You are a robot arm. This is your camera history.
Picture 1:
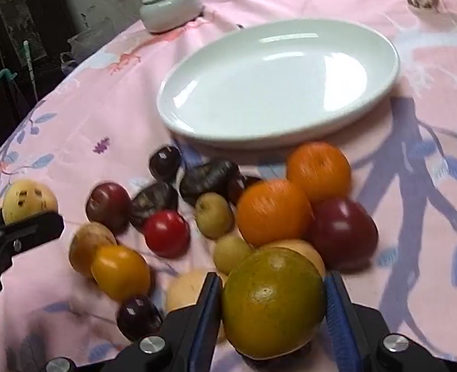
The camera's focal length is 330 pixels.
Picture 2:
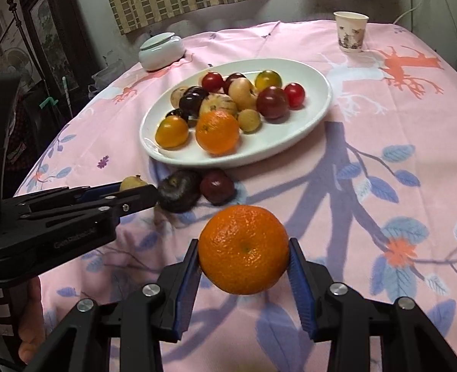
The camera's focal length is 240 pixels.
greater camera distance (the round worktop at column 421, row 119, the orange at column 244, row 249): round worktop
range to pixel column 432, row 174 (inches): 6.4
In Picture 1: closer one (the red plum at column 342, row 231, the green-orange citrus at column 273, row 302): green-orange citrus
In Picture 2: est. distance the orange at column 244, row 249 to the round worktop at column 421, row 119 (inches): 10.8
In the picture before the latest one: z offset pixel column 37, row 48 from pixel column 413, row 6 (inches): 42.1
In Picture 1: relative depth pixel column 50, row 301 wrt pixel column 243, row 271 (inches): 4.5
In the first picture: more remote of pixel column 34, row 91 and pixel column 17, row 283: pixel column 34, row 91
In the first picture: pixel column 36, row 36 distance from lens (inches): 56.7
